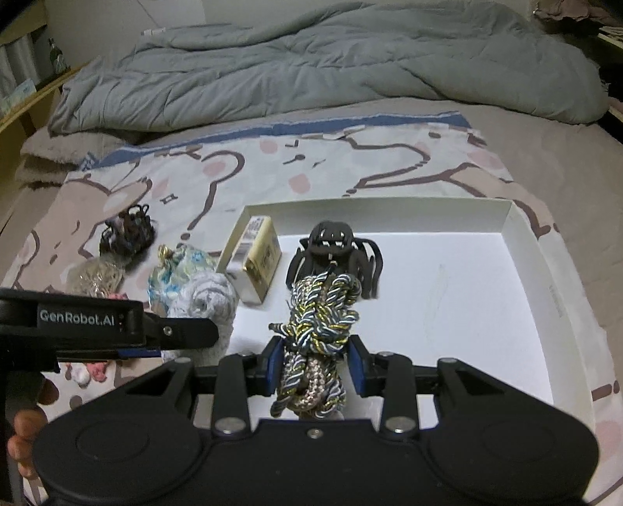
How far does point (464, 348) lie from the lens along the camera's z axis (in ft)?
0.756

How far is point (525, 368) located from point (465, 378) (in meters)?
0.202

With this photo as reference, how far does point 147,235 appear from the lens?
352mm

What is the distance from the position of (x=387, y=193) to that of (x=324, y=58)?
1.615ft

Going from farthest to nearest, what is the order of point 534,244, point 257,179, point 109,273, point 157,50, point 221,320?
point 157,50 → point 257,179 → point 109,273 → point 534,244 → point 221,320

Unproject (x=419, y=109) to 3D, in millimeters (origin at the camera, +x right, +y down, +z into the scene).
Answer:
(235, -369, 562)

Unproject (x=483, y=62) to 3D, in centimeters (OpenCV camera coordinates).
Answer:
(46.5, -58.1, 55.3)

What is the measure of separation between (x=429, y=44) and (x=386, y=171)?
0.546 m

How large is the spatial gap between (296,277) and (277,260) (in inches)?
1.66

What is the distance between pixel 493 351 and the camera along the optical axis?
8.79 inches

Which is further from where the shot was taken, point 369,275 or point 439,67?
point 439,67

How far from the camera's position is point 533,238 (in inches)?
9.31

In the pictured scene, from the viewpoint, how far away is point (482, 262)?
0.284m

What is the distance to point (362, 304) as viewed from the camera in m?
0.272

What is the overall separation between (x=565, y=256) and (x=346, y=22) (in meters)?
0.922

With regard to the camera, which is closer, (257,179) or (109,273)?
(109,273)

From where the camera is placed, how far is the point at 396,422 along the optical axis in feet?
0.185

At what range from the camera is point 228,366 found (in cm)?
8.4

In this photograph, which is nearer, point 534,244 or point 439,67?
point 534,244

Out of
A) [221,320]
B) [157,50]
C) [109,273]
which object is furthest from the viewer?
[157,50]

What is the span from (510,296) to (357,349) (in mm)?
231

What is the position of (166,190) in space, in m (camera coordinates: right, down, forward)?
(-0.260, -0.140, 0.441)

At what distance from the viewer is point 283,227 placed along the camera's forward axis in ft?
1.096
